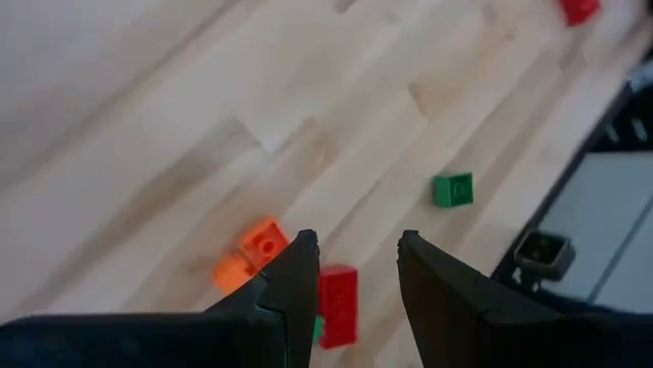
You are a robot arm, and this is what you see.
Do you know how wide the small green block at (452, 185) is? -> Probably around 39 mm.
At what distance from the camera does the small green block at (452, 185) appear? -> 324 mm.
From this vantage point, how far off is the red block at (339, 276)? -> Close to 276 mm.
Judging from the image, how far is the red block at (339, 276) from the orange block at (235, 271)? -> Roughly 88 mm in a straight line.
